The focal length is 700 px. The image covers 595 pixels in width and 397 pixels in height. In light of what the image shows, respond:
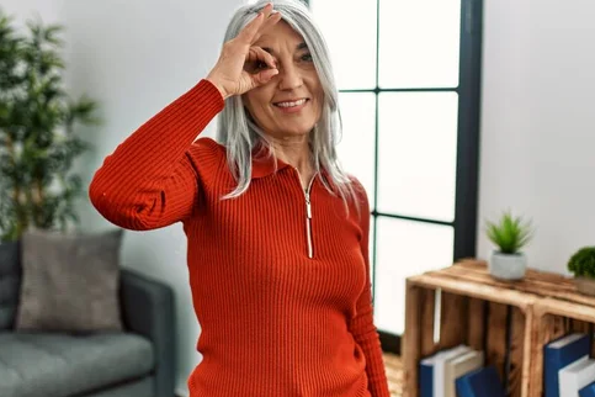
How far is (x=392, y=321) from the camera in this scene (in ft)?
8.37

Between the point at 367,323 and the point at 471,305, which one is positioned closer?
the point at 367,323

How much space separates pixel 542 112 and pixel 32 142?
2325mm

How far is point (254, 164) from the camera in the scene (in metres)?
1.21

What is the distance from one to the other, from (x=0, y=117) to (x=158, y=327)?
1248 millimetres

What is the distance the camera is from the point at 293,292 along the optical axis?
116cm

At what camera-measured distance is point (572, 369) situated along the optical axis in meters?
1.72

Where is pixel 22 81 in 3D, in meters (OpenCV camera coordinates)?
(-1.30, -0.55, 3.31)

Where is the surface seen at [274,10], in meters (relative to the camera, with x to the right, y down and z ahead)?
(-0.04, -0.32, 1.20)

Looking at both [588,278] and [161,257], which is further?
[161,257]

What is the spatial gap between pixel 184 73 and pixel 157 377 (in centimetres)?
125

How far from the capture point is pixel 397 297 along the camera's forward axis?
2.51 meters

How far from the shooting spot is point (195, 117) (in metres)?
1.08

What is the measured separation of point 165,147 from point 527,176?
1.29 meters

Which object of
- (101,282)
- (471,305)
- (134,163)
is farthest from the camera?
(101,282)

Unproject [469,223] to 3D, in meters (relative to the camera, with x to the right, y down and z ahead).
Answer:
(0.54, 0.08, 2.17)

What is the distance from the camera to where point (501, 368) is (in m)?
2.06

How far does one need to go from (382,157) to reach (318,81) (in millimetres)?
1259

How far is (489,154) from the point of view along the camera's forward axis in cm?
210

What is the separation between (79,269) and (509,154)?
181 centimetres

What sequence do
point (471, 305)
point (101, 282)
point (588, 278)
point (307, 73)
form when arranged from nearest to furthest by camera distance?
point (307, 73), point (588, 278), point (471, 305), point (101, 282)

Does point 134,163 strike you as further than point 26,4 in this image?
No

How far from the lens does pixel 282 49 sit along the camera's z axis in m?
1.22
